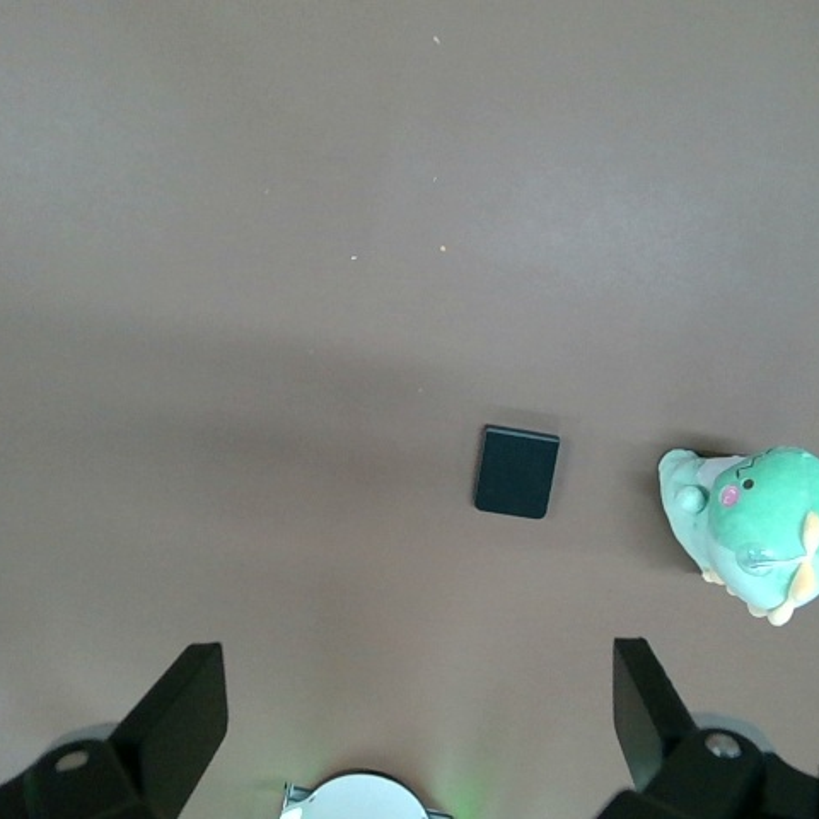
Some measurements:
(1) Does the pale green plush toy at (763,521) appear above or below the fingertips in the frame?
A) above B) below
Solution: A) above
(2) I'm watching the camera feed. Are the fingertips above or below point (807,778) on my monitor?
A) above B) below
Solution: A) above
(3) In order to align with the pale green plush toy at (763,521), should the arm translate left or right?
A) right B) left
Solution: A) right
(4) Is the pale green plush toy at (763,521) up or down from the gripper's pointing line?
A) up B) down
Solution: B) down
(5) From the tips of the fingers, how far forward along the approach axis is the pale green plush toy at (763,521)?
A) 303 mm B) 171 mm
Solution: A) 303 mm
